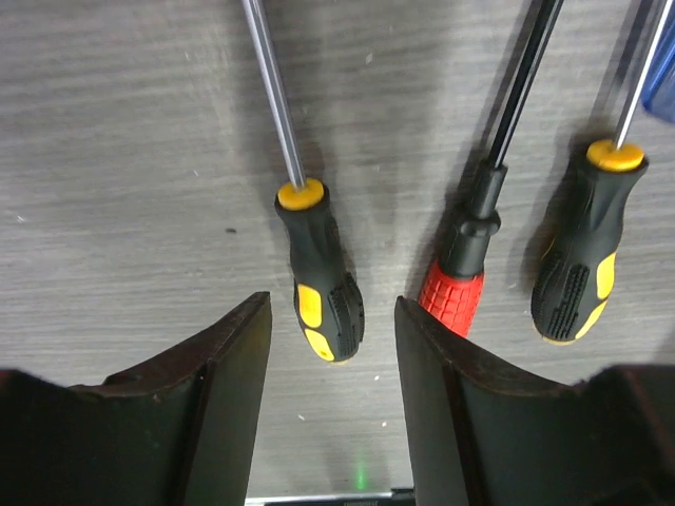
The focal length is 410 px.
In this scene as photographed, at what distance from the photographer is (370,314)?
190 millimetres

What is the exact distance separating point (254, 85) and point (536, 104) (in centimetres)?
8.1

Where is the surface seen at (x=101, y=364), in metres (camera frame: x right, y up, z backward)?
(-0.126, -0.059, -0.219)

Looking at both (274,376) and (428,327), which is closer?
(428,327)

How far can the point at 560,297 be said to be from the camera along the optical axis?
0.149 m

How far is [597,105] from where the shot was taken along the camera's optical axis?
11.9cm

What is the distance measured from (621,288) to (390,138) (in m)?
0.130

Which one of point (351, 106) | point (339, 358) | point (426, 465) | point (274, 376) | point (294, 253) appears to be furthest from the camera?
point (274, 376)

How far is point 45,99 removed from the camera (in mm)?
115

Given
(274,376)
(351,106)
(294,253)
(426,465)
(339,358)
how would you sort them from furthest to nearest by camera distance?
(274,376) > (339,358) > (294,253) > (351,106) > (426,465)

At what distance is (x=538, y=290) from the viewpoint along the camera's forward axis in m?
0.154

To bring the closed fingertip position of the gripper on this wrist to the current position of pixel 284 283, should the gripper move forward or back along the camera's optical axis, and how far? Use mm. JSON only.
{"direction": "forward", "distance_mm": 24}

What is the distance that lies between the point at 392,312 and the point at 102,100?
0.137m

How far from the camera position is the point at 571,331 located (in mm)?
157

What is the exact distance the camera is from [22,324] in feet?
0.631

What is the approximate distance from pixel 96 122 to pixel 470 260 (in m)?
0.126

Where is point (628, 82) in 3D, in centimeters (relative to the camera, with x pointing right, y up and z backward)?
(8.1, 4.8, -11.4)

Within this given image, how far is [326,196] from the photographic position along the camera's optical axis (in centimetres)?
12.9

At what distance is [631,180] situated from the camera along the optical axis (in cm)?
11.8

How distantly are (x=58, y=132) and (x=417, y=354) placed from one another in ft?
0.401

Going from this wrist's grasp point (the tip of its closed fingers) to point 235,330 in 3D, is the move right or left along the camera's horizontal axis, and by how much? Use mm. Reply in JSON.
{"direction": "left", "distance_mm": 24}

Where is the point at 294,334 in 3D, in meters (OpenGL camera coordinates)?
(-0.021, -0.039, -0.201)

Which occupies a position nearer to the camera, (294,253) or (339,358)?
(294,253)

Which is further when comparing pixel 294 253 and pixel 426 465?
pixel 294 253

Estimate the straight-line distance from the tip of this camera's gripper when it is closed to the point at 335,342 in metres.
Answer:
0.021

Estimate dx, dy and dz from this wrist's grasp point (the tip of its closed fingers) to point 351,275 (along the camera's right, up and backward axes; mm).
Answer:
(7, 9, -7)

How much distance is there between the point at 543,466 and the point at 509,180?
4.19 inches
